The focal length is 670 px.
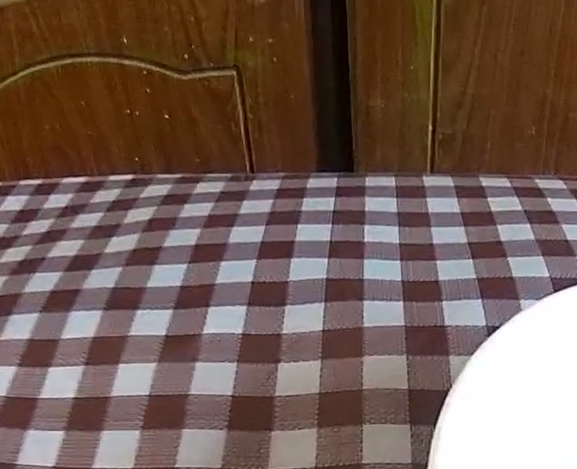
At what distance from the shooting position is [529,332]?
16.9cm

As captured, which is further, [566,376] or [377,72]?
[377,72]

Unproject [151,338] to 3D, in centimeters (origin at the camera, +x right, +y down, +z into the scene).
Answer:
(-5.5, 4.0, 26.0)

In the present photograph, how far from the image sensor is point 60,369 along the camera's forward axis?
25.3 centimetres

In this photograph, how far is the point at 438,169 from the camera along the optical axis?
469mm

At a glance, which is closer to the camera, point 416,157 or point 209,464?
point 209,464

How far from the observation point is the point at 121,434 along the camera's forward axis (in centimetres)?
22.4

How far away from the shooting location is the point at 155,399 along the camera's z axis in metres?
0.234

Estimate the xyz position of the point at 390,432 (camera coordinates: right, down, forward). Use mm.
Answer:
(33, 65, 210)

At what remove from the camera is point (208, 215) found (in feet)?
1.103

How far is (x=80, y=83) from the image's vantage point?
483mm

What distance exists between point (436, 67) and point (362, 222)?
17.0 cm

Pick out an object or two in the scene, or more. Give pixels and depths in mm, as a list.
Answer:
- checked tablecloth (125, 375): 246 mm

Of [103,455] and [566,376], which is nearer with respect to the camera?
[566,376]

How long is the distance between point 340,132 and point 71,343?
28.5 cm

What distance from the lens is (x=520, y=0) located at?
1.283 ft

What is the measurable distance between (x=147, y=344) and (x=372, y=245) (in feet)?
0.355
